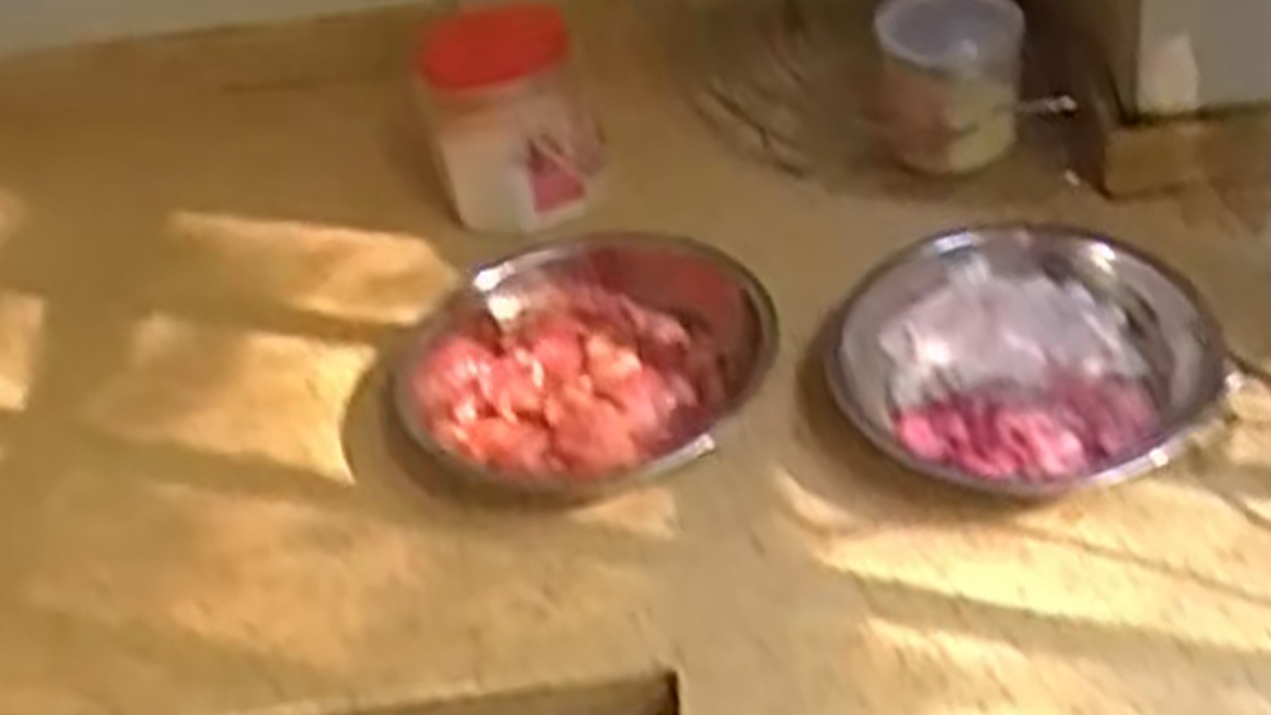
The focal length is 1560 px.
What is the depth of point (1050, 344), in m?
0.770
